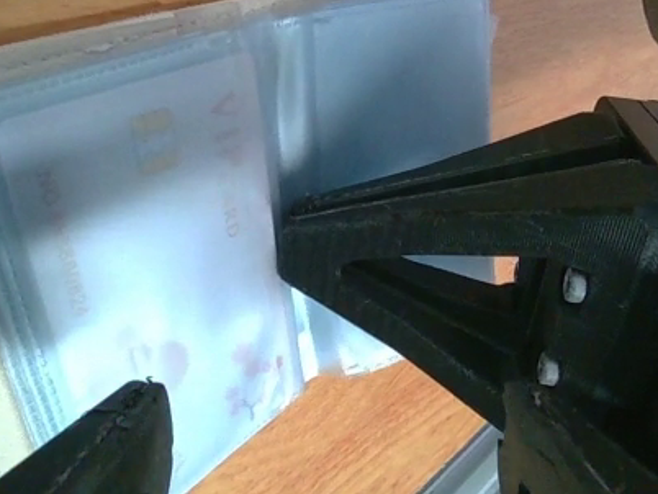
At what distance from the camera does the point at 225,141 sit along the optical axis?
0.430 ft

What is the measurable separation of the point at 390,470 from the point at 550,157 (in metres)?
0.14

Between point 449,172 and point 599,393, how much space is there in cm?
5.4

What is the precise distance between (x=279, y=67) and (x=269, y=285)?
50mm

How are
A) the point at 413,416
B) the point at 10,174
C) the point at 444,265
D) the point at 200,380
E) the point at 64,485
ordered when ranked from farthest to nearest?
the point at 413,416 → the point at 444,265 → the point at 200,380 → the point at 10,174 → the point at 64,485

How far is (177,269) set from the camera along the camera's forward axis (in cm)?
13.0

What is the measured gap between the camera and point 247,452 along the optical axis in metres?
0.17

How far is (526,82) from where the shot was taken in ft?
0.77

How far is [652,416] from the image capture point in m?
0.12

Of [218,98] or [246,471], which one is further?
[246,471]

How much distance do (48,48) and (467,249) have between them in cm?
8.5

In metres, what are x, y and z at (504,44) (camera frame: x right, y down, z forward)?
(0.060, -0.069, 0.214)

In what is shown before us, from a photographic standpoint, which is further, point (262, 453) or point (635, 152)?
point (262, 453)

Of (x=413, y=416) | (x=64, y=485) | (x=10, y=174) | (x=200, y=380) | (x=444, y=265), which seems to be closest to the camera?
(x=64, y=485)

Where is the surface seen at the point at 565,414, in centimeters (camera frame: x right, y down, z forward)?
(3.0, 2.1, 8.2)

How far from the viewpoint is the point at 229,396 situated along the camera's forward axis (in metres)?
0.15

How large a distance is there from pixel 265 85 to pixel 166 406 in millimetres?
69

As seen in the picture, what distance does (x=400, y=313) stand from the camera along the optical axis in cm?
14.6

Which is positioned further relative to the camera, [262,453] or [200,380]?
[262,453]

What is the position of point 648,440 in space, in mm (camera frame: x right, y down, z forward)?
(61, 37, 125)

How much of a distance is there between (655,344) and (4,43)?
12.5 cm

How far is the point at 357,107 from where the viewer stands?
0.16 metres

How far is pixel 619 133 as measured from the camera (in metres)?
0.14
